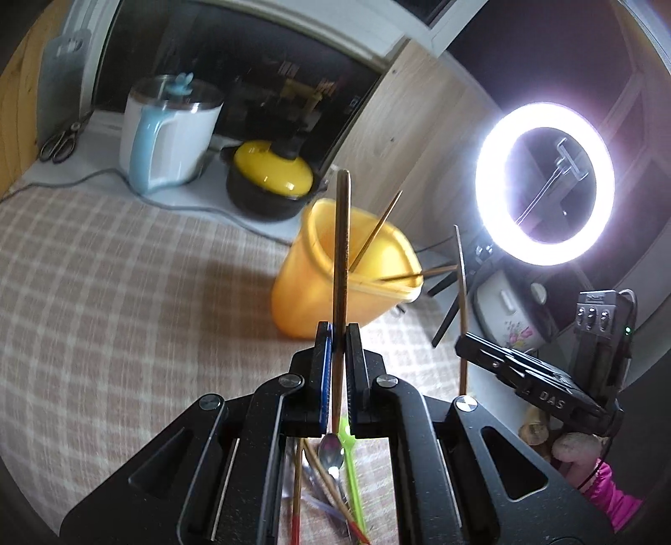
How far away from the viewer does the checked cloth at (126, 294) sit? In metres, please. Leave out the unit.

0.217

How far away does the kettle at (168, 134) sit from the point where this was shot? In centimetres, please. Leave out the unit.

26.4

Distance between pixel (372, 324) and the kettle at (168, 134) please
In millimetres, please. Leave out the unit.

418

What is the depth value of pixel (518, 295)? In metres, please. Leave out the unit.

0.508

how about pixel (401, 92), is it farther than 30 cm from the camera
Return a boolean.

True

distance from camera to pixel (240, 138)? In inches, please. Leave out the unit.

19.8

